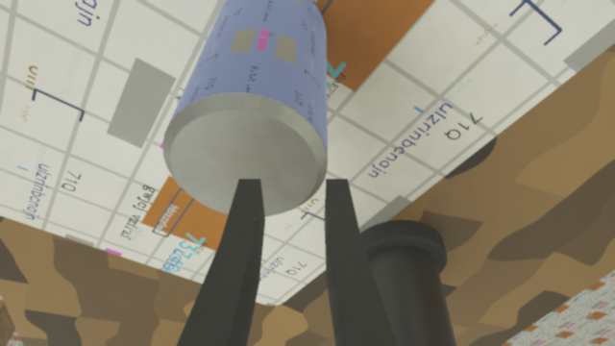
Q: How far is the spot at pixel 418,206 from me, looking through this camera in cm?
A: 35.4 centimetres.
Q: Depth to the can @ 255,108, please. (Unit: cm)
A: 14.1 centimetres.
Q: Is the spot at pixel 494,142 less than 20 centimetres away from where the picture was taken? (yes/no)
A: No.
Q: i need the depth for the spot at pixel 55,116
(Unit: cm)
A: 29.7 centimetres.
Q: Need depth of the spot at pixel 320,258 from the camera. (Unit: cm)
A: 41.2 centimetres.
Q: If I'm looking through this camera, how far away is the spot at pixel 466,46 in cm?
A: 25.1 centimetres.
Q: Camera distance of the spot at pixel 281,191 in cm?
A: 16.8 centimetres.
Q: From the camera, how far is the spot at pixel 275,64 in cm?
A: 15.9 centimetres.
